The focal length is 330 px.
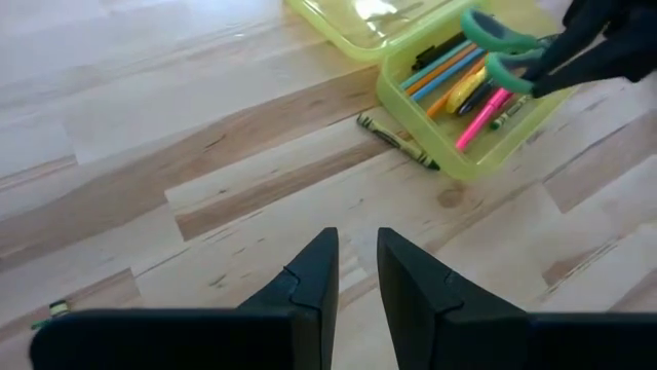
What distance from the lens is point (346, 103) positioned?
0.315 meters

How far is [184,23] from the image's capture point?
1.014ft

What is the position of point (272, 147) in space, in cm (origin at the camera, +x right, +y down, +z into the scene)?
(-5.0, -3.5, 28.5)

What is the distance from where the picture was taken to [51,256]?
0.226 meters

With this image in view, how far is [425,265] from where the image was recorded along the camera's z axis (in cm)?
7.8

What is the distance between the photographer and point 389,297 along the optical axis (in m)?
0.096

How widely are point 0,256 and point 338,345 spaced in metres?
0.238

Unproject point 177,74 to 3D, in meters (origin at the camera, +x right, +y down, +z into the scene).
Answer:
(-0.135, -0.100, 0.290)

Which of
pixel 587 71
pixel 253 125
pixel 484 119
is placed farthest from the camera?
pixel 484 119

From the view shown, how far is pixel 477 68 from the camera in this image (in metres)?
0.350

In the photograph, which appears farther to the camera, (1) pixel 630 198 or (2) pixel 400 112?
(1) pixel 630 198

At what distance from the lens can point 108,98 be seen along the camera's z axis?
271 mm

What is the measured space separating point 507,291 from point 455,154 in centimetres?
12.6

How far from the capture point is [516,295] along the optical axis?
285mm

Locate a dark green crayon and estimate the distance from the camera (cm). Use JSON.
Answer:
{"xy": [396, 141], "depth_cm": 30.8}

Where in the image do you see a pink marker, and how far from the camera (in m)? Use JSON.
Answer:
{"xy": [480, 116], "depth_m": 0.327}

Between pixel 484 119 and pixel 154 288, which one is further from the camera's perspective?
pixel 484 119

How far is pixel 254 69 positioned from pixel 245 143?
7.6 centimetres

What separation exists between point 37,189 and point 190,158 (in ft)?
0.349
